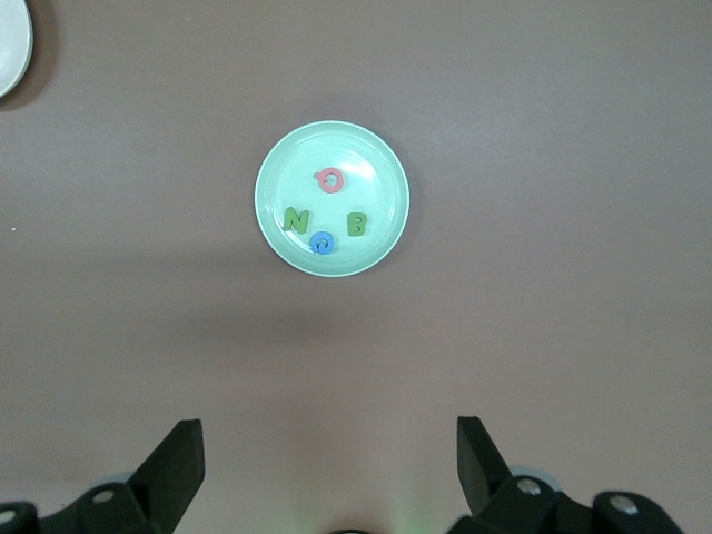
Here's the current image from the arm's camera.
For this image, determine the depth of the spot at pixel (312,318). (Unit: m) That's 0.608 meters.
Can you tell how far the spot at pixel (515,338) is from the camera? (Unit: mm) Roughly 606 millimeters from the viewpoint.
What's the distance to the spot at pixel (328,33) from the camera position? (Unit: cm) The camera is 53.7 centimeters from the spot at pixel (328,33).
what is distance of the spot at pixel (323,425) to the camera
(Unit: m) The spot at pixel (323,425) sits about 0.639 meters away.
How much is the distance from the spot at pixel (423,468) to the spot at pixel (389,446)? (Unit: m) ~0.063 meters
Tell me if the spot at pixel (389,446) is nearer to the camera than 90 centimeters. Yes.
